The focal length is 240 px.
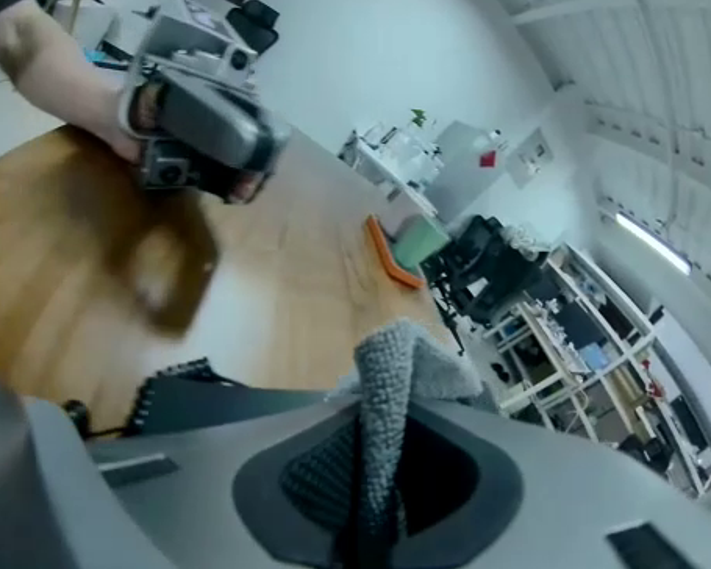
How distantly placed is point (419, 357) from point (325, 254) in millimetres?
241

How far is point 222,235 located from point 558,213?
4.01 m

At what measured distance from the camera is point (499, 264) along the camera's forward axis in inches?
60.59

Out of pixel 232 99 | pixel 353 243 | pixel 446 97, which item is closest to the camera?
pixel 232 99

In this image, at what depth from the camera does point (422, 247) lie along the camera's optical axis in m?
0.40

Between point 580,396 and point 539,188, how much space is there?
2664 mm

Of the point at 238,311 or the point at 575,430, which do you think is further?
the point at 575,430

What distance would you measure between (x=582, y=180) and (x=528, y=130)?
130.4 centimetres

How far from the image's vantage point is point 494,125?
76.05 inches

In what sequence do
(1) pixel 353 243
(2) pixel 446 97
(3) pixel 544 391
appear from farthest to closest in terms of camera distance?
(3) pixel 544 391, (2) pixel 446 97, (1) pixel 353 243

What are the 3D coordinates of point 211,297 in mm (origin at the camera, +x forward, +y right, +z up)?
(169, -110, -11)

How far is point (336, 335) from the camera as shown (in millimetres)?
231

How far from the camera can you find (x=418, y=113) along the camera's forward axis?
4.794 ft

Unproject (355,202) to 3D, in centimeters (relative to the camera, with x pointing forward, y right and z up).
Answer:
(53.8, -0.2, 19.4)

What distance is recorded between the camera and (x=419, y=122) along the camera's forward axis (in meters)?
1.52

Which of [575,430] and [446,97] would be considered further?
[575,430]

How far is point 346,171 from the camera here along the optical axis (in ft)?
2.24

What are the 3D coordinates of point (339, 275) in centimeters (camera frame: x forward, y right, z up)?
(30.1, -2.0, 1.1)

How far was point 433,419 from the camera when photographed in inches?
3.38

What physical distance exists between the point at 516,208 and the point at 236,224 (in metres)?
3.35

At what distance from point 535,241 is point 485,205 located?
57.09 inches

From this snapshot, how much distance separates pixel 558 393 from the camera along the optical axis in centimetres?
205.8

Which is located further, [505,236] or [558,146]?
[558,146]
